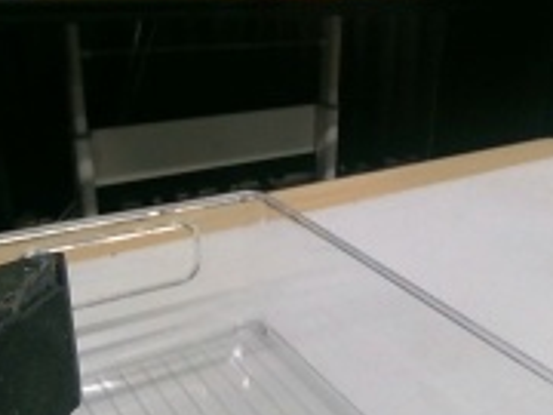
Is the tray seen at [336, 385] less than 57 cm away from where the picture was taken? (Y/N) Y
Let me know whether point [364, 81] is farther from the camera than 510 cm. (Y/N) N
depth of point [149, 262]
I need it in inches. The camera is 17.7 in from point [149, 262].
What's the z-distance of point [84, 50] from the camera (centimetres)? Around 186.1 cm.
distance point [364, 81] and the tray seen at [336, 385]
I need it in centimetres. My estimate is 225.7 cm.
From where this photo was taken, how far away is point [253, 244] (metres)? About 0.341 m.
